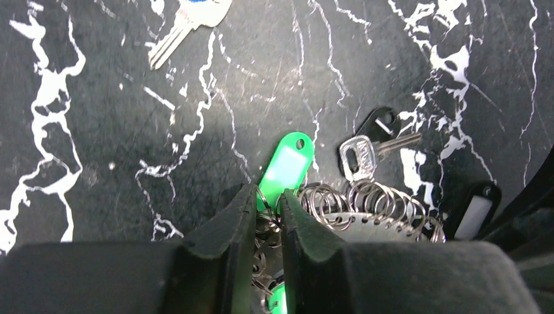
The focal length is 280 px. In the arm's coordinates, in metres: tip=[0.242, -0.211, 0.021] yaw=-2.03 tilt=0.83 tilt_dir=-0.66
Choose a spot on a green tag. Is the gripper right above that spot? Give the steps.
Green tag: pixel (293, 156)
Going straight down, the gripper lands at: (267, 193)
Offset right in the image ≈ 0.013 m
Offset up in the image ≈ 0.019 m
Image right, in the arm's axes = (cos(yaw), sin(yaw)) = (cos(-2.03), sin(-2.03)) = (-0.443, -0.896)
Image up, in the arm's axes = (-sin(yaw), cos(yaw)) = (0.896, -0.443)
Move = offset right × image right + offset up × image up = 0.013 × (-0.443, -0.896) + 0.019 × (0.896, -0.443) = (0.011, -0.020) m
Goal = tip + move = (0.242, -0.211) + (0.011, -0.020) = (0.253, -0.231) m
Length of the move = √(0.011² + (-0.020)²) = 0.023 m
Lined up (within 0.02 m)? 0.023 ≥ 0.02, so no
